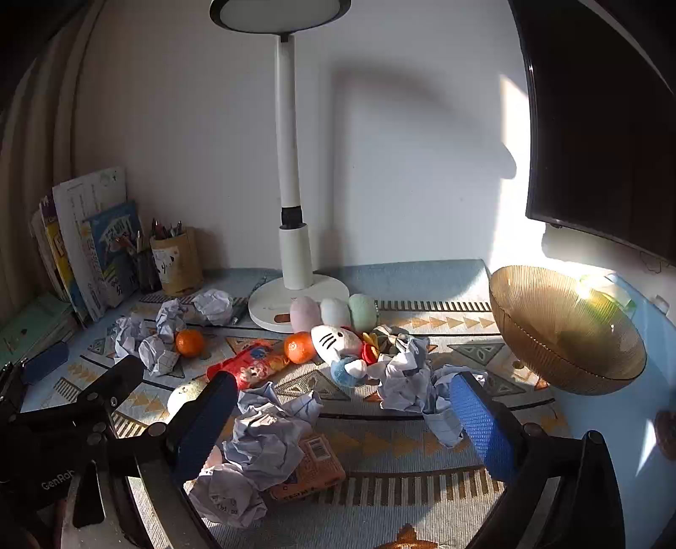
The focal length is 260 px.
Is the tangerines seen at (189, 342) less than 20 cm from the camera? Yes or no?
No.
Is the orange box seen at (313, 469) less than 7.2 cm from the camera? Yes or no?
No.
Is the point at (403, 226) less than 80 cm from the camera? Yes or no?
Yes.
